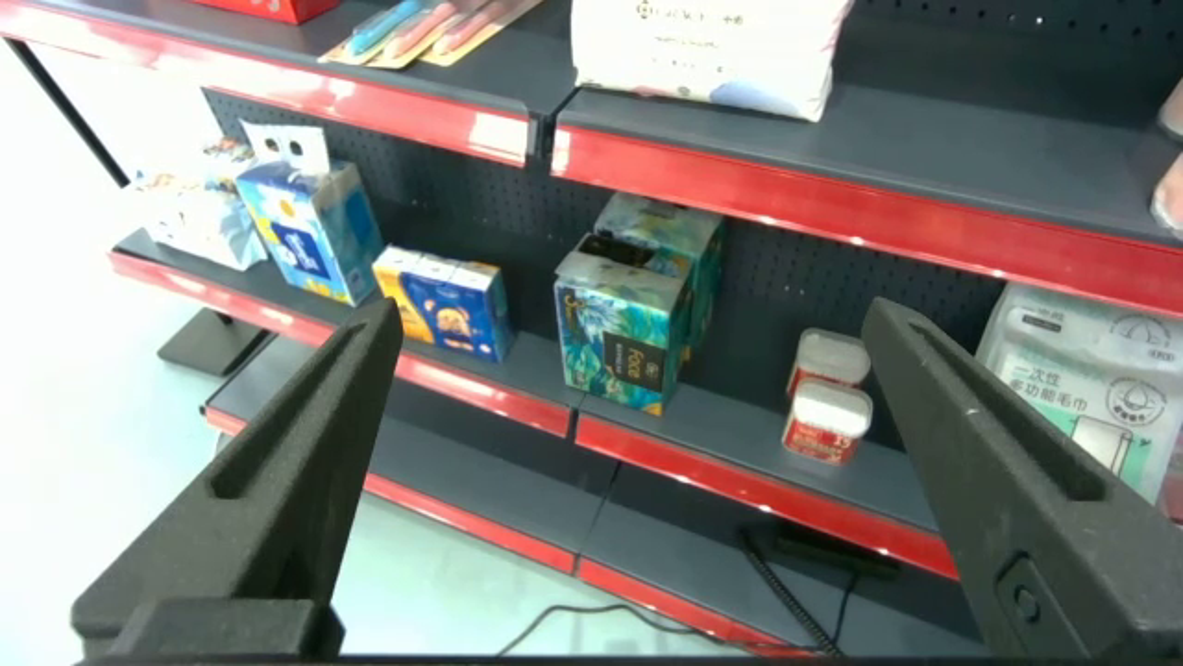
The span of the teal box @ (309, 209) from edge to edge is 15 centimetres.
The small jar @ (827, 426) sits 66 centimetres from the camera.
The small jar @ (827, 426) is roughly 8 centimetres across.
The z-distance from the camera to the teal box @ (309, 209) is 73 centimetres.
